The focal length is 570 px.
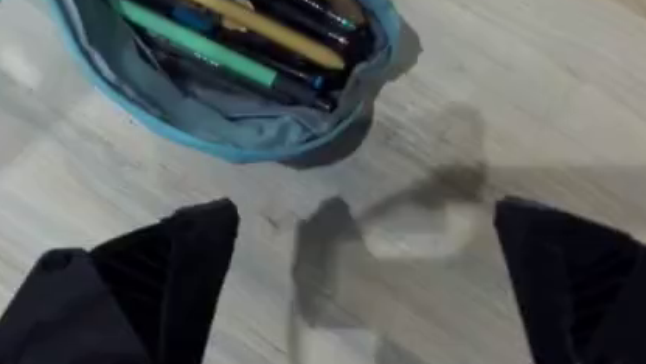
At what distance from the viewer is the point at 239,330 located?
35.1cm

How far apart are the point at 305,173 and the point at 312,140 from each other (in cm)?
6.7

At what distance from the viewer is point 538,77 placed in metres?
0.31

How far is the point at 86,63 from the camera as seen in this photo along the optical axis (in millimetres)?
265

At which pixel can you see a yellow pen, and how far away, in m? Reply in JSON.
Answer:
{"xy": [250, 21], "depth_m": 0.312}

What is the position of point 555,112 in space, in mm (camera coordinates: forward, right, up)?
(310, 130, 39)

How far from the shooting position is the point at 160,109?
0.897 ft

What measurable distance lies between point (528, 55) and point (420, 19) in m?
0.07

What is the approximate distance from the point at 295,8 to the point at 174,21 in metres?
0.07

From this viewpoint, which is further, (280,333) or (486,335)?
(280,333)

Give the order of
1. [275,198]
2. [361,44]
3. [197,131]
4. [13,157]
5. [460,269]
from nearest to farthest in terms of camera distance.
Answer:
1. [197,131]
2. [361,44]
3. [460,269]
4. [275,198]
5. [13,157]

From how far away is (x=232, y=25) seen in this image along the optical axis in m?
0.32

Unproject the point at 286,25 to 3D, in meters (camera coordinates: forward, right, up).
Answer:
(0.313, -0.020, 0.086)

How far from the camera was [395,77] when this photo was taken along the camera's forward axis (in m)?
0.33

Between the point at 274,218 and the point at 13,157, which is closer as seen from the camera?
the point at 274,218

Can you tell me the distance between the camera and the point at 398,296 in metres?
0.33

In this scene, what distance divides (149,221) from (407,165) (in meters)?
0.16

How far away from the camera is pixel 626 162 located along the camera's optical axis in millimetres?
303

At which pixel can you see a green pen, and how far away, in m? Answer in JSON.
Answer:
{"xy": [193, 47], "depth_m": 0.314}
